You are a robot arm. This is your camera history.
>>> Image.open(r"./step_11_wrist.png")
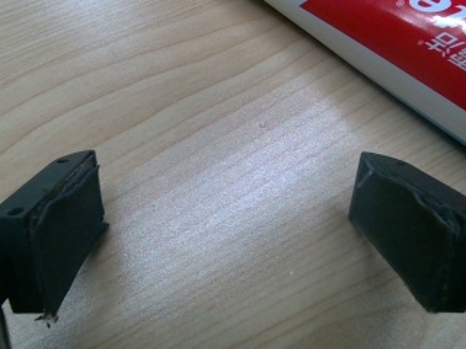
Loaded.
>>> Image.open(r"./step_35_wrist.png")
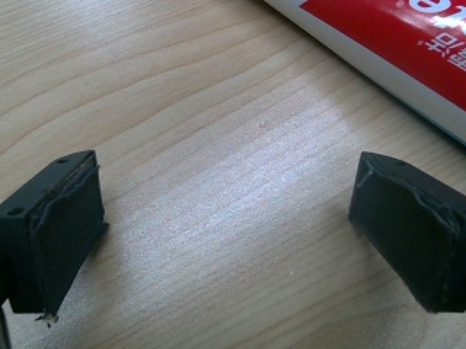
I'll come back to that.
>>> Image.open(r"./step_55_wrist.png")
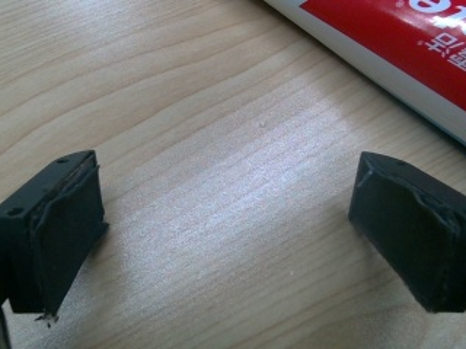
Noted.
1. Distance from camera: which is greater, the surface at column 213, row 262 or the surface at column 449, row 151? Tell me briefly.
The surface at column 449, row 151, by depth.
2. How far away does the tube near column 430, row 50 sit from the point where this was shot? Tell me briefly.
Roughly 10.7 centimetres from the viewpoint.
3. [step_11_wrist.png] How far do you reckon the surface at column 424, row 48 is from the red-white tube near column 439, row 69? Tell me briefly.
Around 0.8 centimetres, point to point.
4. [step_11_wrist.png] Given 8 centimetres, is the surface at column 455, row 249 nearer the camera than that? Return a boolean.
True
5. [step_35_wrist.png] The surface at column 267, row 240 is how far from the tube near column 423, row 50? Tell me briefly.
About 8.0 centimetres, straight-line.
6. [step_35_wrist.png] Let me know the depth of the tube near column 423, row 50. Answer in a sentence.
It's 10.8 centimetres away.
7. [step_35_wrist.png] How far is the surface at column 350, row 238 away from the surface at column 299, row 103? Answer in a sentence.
That's roughly 5.4 centimetres.
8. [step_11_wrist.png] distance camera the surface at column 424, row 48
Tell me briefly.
Roughly 10.7 centimetres.
